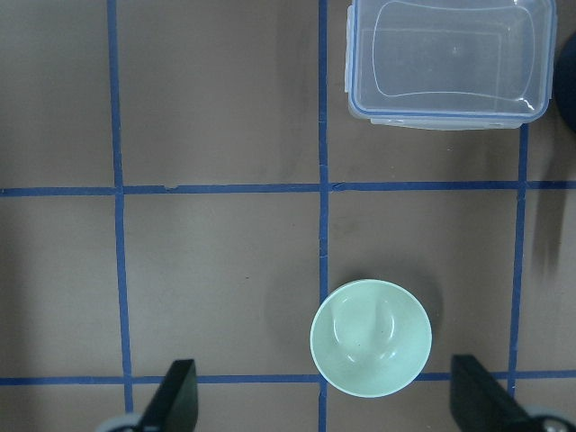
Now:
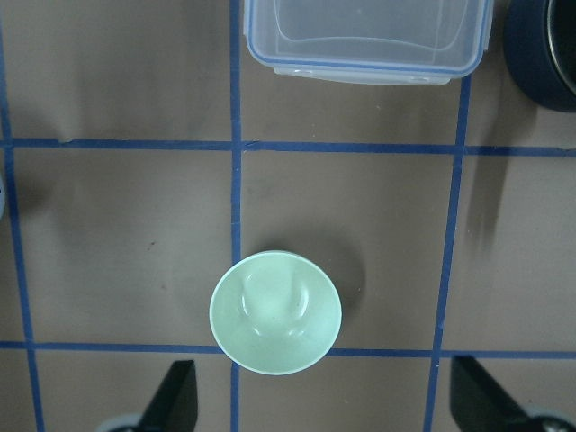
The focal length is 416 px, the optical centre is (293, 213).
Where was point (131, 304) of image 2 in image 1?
[225, 336]
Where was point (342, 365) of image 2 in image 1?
[424, 389]
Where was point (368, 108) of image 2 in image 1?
[440, 151]
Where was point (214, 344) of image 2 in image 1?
[305, 372]
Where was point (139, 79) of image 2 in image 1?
[240, 133]
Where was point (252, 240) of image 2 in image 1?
[338, 272]
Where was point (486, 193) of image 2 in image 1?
[548, 222]
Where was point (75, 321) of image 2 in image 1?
[171, 355]
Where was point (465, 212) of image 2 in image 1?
[531, 240]
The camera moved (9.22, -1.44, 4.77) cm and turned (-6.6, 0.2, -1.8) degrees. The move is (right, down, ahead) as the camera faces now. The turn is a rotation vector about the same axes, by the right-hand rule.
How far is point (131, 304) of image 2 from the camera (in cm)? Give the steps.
Same point in image 1: (225, 336)
Lens distortion: small
Without the rotation = (225, 336) rotated by (6.6, -0.2, 1.8) degrees = (222, 283)
Disparity in x = 222 − 131 = 91 px
Pixels from centre = 222 − 293 = -71 px
Depth = (focal length × move right − pixels from centre × move ahead) / disparity = (416 × 9.22 − (-71) × 4.77) / 91 = (3835.52 − (-338.67)) / 91 = 4174.19 / 91 = 45.9 cm
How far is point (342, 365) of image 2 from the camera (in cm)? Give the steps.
Same point in image 1: (424, 389)
Lens distortion: small
Without the rotation = (424, 389) rotated by (6.6, -0.2, 1.8) degrees = (412, 339)
Disparity in x = 412 − 342 = 70 px
Pixels from centre = 412 − 293 = 119 px
Depth = (focal length × move right − pixels from centre × move ahead) / disparity = (416 × 9.22 − 119 × 4.77) / 70 = (3835.52 − 567.63) / 70 = 3267.89 / 70 = 46.7 cm
